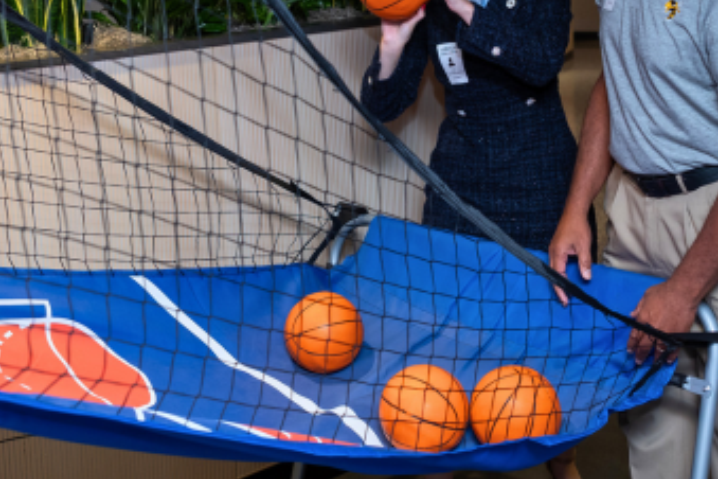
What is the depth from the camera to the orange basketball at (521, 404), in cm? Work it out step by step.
Opposite edges: (469, 404), (560, 404)
Physical size parallel to the image plane ≈ 14.3 cm
Size in pixels = 560 − 469 = 91 px
Focal length ≈ 1060 px
Depth = focal length × physical size ÷ size in pixels = 1060 × 14.3 ÷ 91 = 166.6 cm
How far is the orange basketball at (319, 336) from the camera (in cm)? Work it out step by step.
Opposite edges: (323, 290), (323, 373)
Physical size parallel to the image plane ≈ 14.9 cm
Size in pixels = 373 − 290 = 83 px
Depth = focal length × physical size ÷ size in pixels = 1060 × 14.9 ÷ 83 = 190.3 cm
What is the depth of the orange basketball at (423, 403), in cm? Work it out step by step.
Opposite edges: (378, 410), (468, 410)
Physical size parallel to the image plane ≈ 14.1 cm
Size in pixels = 468 − 378 = 90 px
Depth = focal length × physical size ÷ size in pixels = 1060 × 14.1 ÷ 90 = 166.1 cm
